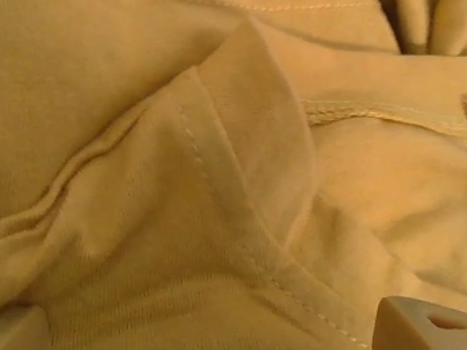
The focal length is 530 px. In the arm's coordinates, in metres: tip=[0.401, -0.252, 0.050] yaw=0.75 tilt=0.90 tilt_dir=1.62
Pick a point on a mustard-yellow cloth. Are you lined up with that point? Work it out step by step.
Mustard-yellow cloth: pixel (212, 161)
Going straight down, the gripper lands at: (193, 321)
Offset right in the image ≈ -0.002 m
Offset up in the image ≈ 0.028 m
Image right, in the arm's axes = (cos(yaw), sin(yaw)) = (cos(0.75), sin(0.75)) = (0.732, 0.682)
Image up, in the arm's axes = (-sin(yaw), cos(yaw)) = (-0.682, 0.732)
Move = offset right * image right + offset up * image up = -0.002 * (0.732, 0.682) + 0.028 * (-0.682, 0.732) = (-0.021, 0.019) m
New position = tip + move = (0.401, -0.252) + (-0.021, 0.019) = (0.380, -0.233) m
Length of the move = sqrt((-0.021)^2 + 0.019^2) = 0.028 m
Lined up (within 0.02 m)? 0.028 >= 0.02, so no
